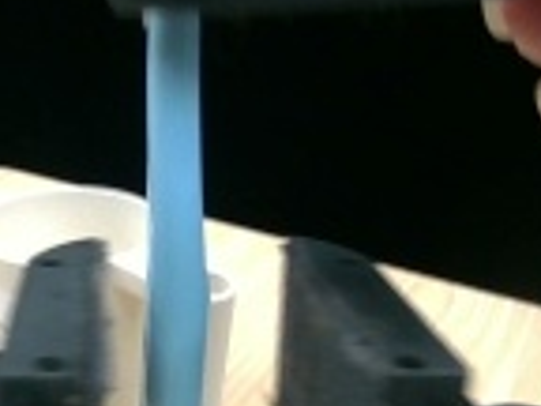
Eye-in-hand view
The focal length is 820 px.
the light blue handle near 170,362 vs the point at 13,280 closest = light blue handle near 170,362
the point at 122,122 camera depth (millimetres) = 1172
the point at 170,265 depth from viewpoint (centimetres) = 8
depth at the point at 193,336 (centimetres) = 9
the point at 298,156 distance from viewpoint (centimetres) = 103
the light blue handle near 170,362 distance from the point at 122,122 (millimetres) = 1110
